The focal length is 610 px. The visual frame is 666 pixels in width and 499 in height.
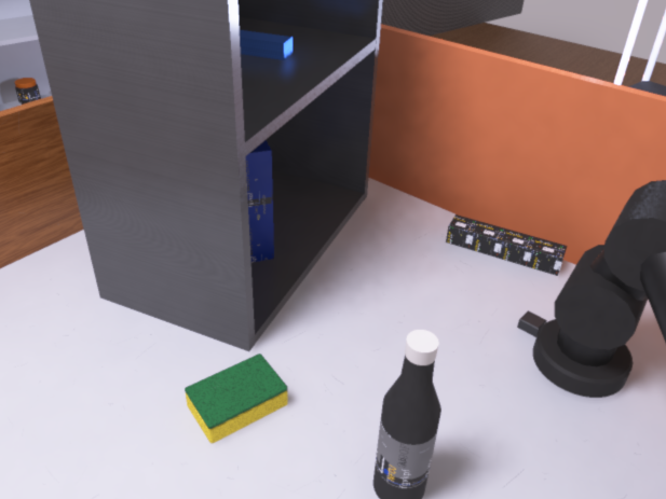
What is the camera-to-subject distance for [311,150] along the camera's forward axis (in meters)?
1.201

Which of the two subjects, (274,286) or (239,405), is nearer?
(239,405)

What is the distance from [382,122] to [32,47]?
4.925ft

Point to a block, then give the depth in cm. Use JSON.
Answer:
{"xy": [531, 323], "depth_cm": 91.7}

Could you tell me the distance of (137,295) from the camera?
91.2cm

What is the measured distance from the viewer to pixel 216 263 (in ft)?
2.630

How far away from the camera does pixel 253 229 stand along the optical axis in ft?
3.199

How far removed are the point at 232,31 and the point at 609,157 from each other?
26.28 inches

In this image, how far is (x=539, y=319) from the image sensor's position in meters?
0.925

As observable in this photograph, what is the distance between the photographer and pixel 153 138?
72.6 cm

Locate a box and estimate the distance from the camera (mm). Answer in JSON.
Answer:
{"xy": [506, 245], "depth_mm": 1054}

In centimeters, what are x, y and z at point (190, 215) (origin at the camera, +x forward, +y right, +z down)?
(77.2, -18.1, -4.4)

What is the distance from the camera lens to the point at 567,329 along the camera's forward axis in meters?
0.799

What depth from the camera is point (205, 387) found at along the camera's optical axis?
77.6 centimetres

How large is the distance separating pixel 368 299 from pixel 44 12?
0.597m

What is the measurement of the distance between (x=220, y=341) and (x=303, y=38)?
516 mm

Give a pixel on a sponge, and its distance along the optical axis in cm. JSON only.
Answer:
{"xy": [235, 397], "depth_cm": 76.6}

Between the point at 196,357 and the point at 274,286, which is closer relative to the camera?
the point at 196,357

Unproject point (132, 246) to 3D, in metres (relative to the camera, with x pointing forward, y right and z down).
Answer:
(0.854, -0.282, -0.005)
